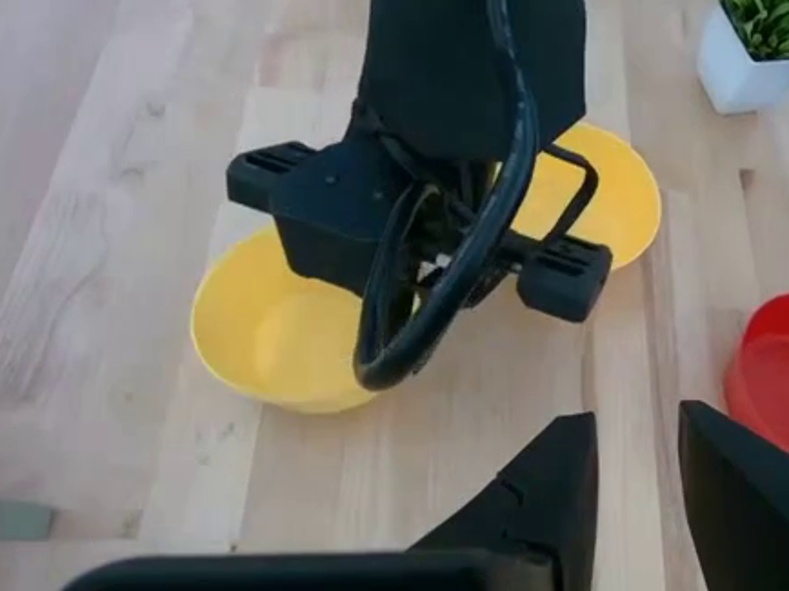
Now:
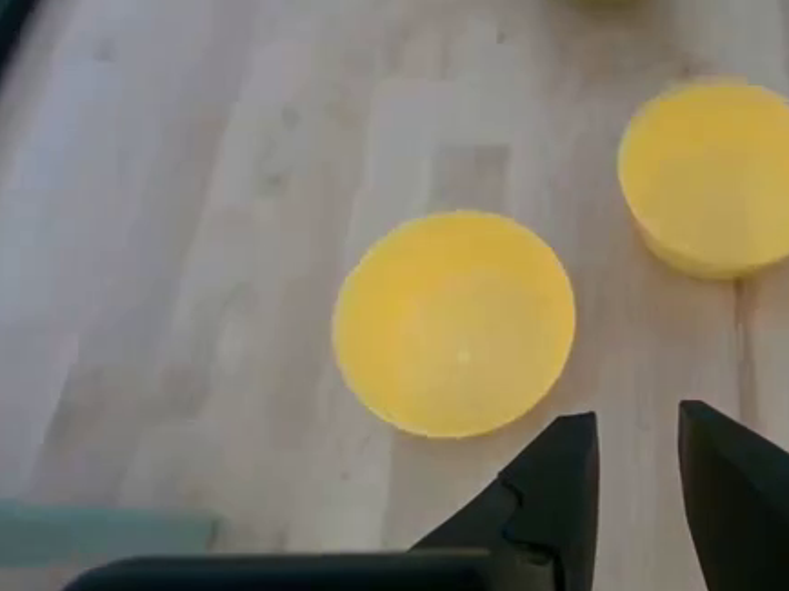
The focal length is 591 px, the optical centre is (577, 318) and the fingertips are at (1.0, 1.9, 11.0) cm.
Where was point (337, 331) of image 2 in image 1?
[195, 324]
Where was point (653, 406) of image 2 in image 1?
[507, 394]
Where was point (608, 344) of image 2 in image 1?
[467, 339]
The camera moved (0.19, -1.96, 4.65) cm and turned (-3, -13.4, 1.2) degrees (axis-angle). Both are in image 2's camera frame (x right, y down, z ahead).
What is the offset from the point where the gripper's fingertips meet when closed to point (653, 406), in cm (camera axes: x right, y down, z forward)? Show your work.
In image 1: (507, 394)
Lens distortion: small
Corrected for the turn = (507, 394) rotated by (3, 13.4, -1.2) degrees = (647, 363)
Parallax in y = 363 - 406 = -43 px
Pixels from centre = 363 - 318 = 45 px
Depth = (focal length * move down - pixels from centre * move ahead) / parallax = (591 * (-1.96) - 45 * 4.65) / (-43) = (-1158.36 - 209.25) / (-43) = -1367.61 / (-43) = 31.8 cm
Right of the camera = (x - centre x) * depth / focal length = (653 - 577) * 31.8 / 591 = 4.1 cm
Down from the camera = (y - centre y) * depth / focal length = (406 - 318) * 31.8 / 591 = 4.7 cm
Offset = (right, down, depth) - fingertips = (4.1, 4.7, 31.8) - (1.0, 1.9, 11.0) = (3.1, 2.8, 20.8) cm
If I closed now, would that point be between the fingertips? no
